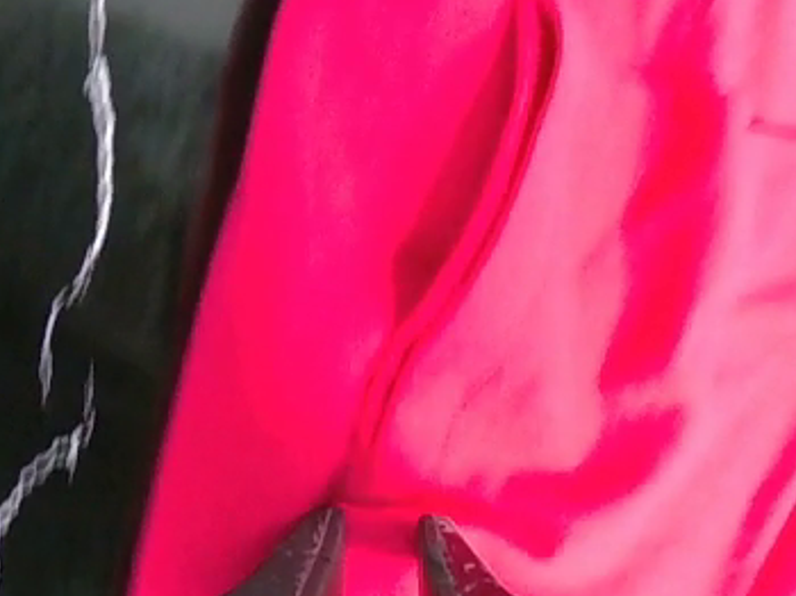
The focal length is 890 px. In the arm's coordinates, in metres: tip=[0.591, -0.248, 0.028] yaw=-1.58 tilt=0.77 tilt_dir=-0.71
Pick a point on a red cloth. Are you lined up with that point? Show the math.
Red cloth: pixel (662, 217)
Going straight down, the gripper lands at: (365, 528)
Gap right in the image ≈ 0.066 m
Gap up in the image ≈ 0.051 m
Image right, in the arm's axes = (cos(yaw), sin(yaw)) = (cos(-1.58), sin(-1.58)) = (-0.009, -1.000)
Image up, in the arm's axes = (-sin(yaw), cos(yaw)) = (1.000, -0.009)
Move = gap right × image right + gap up × image up = 0.066 × (-0.009, -1.000) + 0.051 × (1.000, -0.009) = (0.050, -0.066) m
Goal = tip + move = (0.591, -0.248) + (0.050, -0.066) = (0.641, -0.314) m
Length of the move = √(0.050² + (-0.066)²) = 0.083 m
Lined up (within 0.02 m)? 0.083 ≥ 0.02, so no
